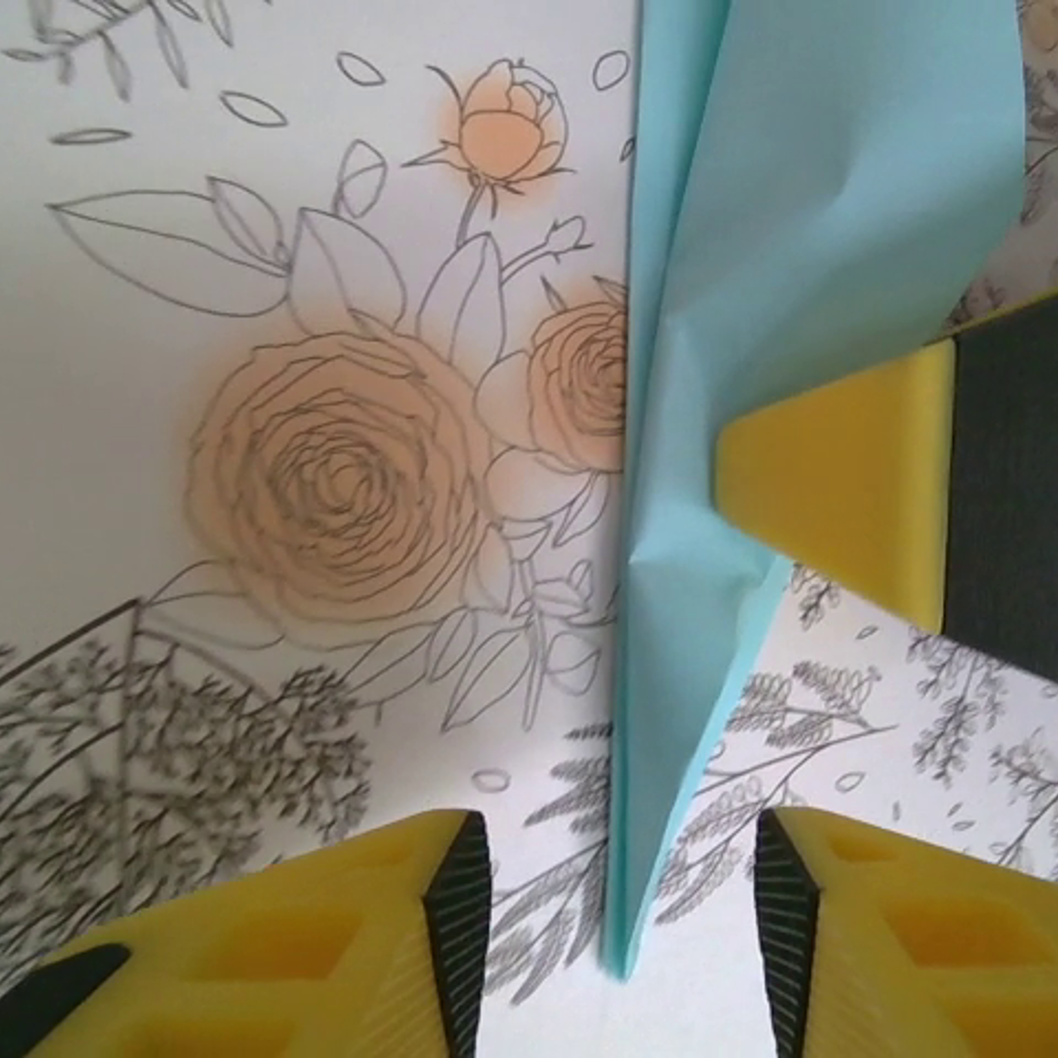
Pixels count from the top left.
(1) width of the large orange rose near (342,450)?
Solution: 3.7 cm.
(2) For this image, determine the depth of the blue paper.
Solution: 11.7 cm.
(3) Can you tell how far the large orange rose near (342,450) is from the camera?
Solution: 11.3 cm.
